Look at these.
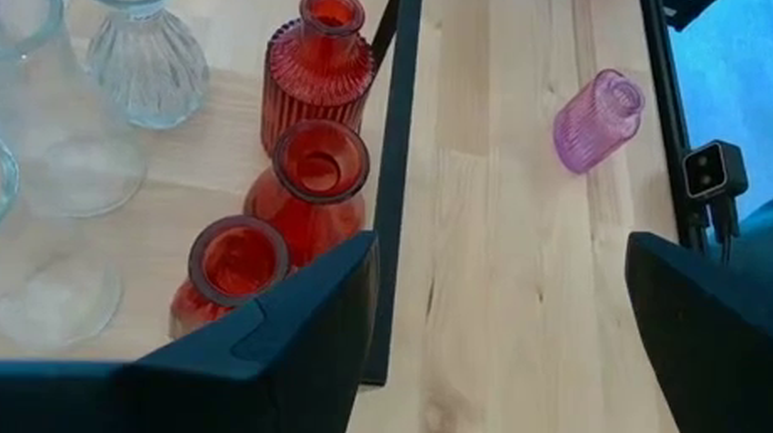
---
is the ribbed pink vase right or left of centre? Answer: Right.
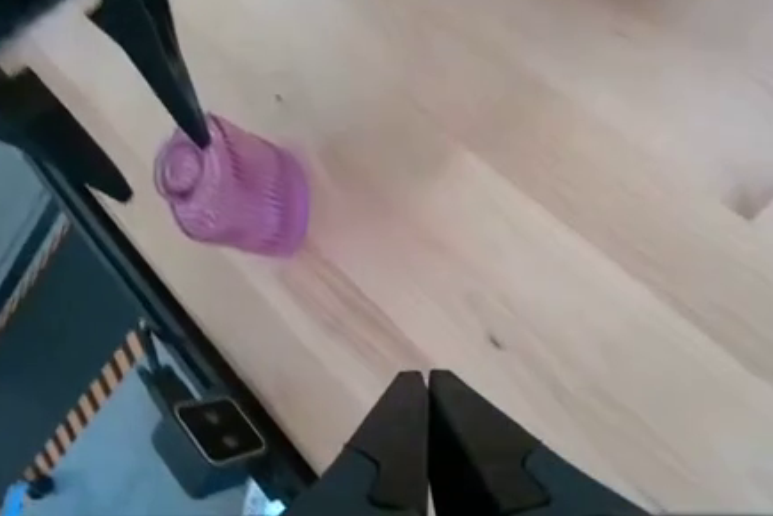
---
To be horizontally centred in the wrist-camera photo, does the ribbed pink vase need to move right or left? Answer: Right.
